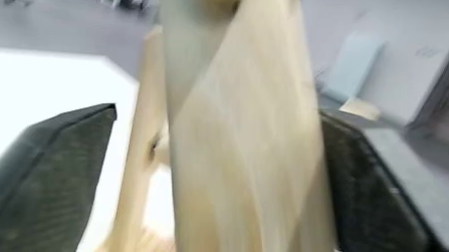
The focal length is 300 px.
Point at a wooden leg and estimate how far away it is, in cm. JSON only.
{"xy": [252, 210], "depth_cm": 7.6}
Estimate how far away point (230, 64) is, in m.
0.084
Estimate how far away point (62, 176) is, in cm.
7.4
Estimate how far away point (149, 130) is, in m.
0.240
